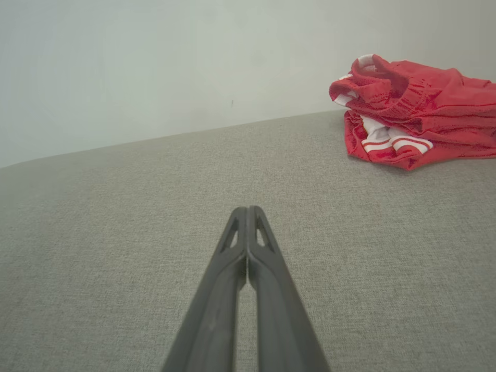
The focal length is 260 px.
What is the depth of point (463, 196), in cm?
21.1
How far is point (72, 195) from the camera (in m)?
0.314
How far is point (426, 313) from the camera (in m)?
0.149
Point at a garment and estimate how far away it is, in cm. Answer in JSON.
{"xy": [429, 115], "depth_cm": 22.4}
